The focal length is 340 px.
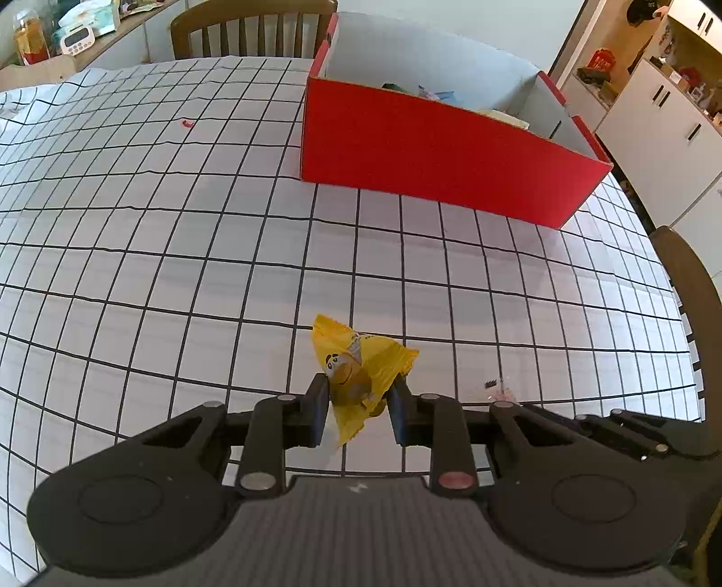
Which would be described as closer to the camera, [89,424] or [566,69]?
[89,424]

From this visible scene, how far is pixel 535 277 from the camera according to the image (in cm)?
28.4

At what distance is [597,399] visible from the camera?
23.6 cm

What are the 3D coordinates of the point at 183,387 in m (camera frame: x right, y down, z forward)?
(-0.113, 0.056, 0.193)

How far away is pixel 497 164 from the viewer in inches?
9.75

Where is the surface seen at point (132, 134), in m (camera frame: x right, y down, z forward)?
(-0.261, -0.193, 0.292)

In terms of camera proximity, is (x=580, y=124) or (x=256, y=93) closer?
(x=580, y=124)

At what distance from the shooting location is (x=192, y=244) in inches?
9.49

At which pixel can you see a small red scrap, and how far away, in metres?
(186, 123), 0.308 metres

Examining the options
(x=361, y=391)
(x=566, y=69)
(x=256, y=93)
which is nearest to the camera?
(x=361, y=391)

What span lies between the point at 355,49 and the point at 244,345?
14.21 inches

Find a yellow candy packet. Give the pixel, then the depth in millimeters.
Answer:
(361,375), 142 millimeters

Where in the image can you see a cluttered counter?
(67,35)

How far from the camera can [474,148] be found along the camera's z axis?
235 mm

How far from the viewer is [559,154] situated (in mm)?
221

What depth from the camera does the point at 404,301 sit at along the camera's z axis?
0.248 m

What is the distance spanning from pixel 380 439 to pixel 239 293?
138 mm

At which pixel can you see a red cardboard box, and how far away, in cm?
[432,153], 24.6 cm

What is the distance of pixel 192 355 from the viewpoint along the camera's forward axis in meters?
0.204

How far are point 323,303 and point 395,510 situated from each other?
7.52 inches

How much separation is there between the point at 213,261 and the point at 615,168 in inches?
104.84
